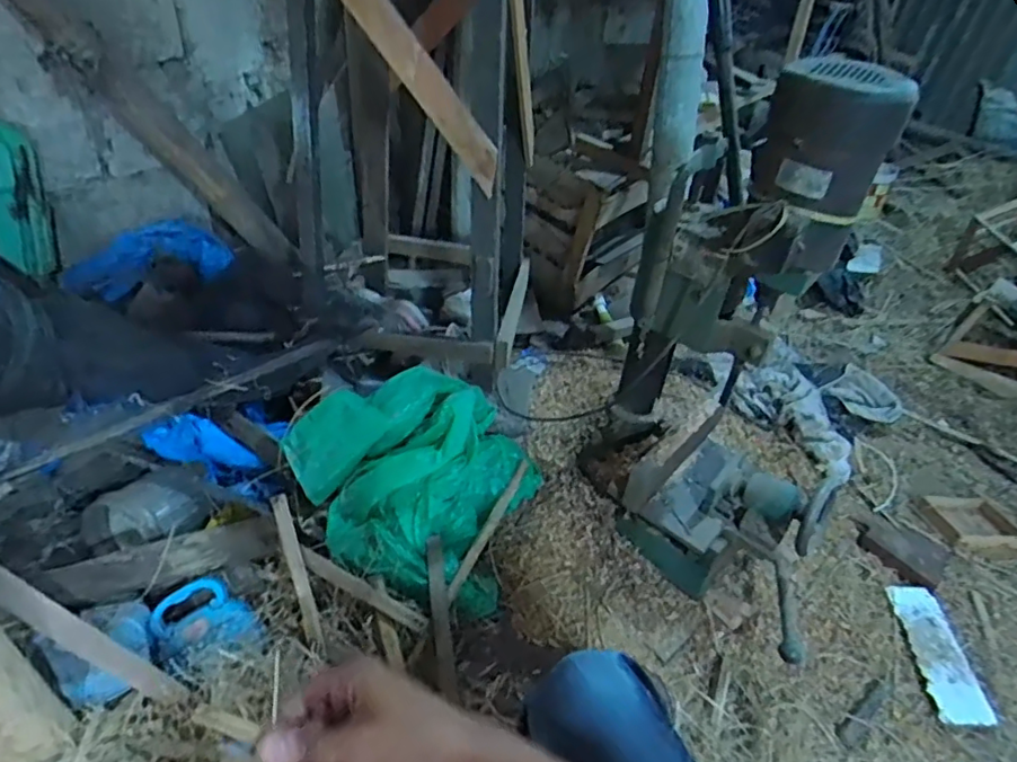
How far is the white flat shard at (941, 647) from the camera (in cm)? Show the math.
Opposite edges: (902, 586), (972, 726)
True size ≈ 25.2 cm
Apparent size = √((972 − 902)² + (726 − 586)²) = 157 px
Focal length ≈ 650 px
Depth = focal length × true size ÷ apparent size = 650 × 25.2 ÷ 157 = 104.3 cm
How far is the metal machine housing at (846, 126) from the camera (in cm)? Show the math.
Opposite edges: (855, 59), (811, 209)
True size ≈ 16.9 cm
Apparent size = √((855 − 811)² + (209 − 59)²) = 156 px
Depth = focal length × true size ÷ apparent size = 650 × 16.9 ÷ 156 = 70.4 cm
